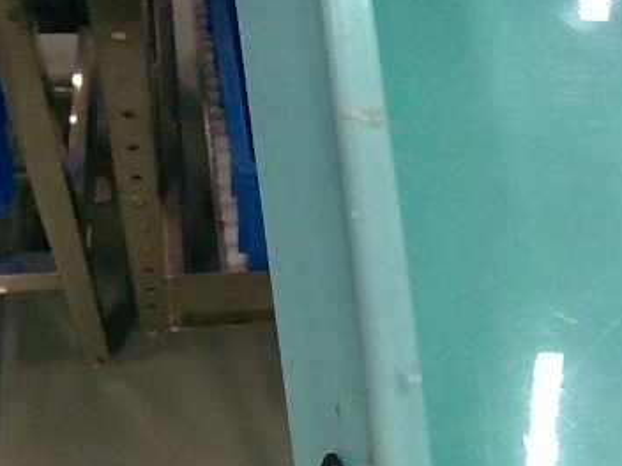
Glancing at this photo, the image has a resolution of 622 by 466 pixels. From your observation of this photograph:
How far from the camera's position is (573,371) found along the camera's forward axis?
0.540 feet

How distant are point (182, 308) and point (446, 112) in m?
0.829

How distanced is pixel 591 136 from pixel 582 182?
12mm

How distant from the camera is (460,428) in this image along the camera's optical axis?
0.509 feet

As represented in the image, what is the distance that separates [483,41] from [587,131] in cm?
3.4

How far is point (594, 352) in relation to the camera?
0.549ft

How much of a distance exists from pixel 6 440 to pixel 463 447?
97.6 cm

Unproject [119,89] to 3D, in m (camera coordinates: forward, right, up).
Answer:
(0.694, -0.184, 0.136)

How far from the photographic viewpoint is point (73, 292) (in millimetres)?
957

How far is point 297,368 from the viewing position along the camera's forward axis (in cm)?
12.3

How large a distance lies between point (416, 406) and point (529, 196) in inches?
4.64

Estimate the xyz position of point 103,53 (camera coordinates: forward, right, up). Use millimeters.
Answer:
(646, -184, 158)

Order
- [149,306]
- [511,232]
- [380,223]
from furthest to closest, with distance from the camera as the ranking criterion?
[149,306] > [511,232] > [380,223]

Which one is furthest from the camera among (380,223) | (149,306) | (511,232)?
(149,306)

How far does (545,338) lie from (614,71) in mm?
71

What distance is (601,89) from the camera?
183mm

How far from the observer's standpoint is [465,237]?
0.548 feet

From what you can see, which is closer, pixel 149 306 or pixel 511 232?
pixel 511 232

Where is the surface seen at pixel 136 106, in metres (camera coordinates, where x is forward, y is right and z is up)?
(0.735, -0.177, 0.127)

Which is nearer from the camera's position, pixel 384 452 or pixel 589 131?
pixel 384 452

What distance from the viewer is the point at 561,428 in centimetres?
16.0

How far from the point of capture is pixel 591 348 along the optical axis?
0.167 meters
